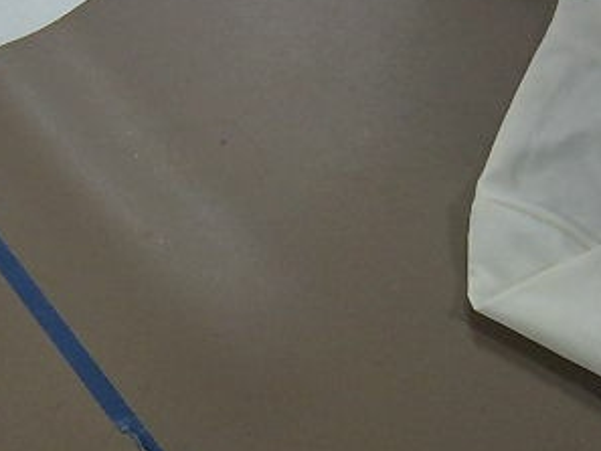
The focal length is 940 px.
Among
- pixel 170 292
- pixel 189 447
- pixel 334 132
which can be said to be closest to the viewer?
pixel 189 447

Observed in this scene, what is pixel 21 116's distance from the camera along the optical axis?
1.566ft

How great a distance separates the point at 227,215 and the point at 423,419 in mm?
133

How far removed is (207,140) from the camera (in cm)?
47.0

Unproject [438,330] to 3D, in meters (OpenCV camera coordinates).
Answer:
(0.062, 0.048, 0.429)

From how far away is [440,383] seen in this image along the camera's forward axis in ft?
1.373

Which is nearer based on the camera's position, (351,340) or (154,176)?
(351,340)

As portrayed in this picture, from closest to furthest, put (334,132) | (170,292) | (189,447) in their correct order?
(189,447), (170,292), (334,132)

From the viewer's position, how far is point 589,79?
478 millimetres

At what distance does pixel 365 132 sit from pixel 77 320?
0.167 m

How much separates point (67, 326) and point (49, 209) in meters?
0.062

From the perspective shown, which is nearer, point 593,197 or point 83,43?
point 593,197

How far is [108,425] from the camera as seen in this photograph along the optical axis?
412 millimetres

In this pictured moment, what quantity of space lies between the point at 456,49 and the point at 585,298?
14.4 cm

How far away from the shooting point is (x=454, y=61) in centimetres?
48.6

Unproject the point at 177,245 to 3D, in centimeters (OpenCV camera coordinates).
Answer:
(-5.9, 1.0, 44.7)

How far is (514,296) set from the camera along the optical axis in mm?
428

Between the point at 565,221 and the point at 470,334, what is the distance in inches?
2.81

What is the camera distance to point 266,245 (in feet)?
1.464

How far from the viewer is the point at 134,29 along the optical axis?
49.7 centimetres

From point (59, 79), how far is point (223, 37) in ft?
0.288

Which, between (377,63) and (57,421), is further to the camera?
(377,63)

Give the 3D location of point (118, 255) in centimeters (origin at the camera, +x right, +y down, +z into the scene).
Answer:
(-8.7, 1.4, 44.5)
